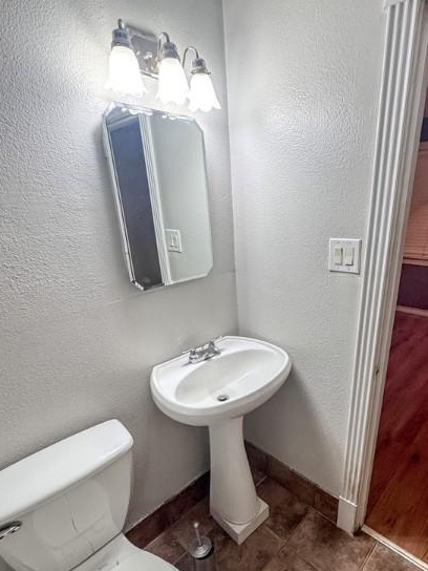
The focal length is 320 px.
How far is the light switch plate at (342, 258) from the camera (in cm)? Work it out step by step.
Edge pixels: (344, 238), (344, 273)
Physical span: about 12.2 cm
Span in pixels = 273 - 238 = 35 px
Depth = focal length * physical span / span in pixels = 320 * 12.2 / 35 = 111.5 cm
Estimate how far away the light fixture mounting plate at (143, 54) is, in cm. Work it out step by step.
Edge pixels: (135, 25), (154, 78)
Physical span: about 18.1 cm
Span in pixels = sqrt((154 - 135)^2 + (78 - 25)^2) = 56 px
Depth = focal length * physical span / span in pixels = 320 * 18.1 / 56 = 103.4 cm
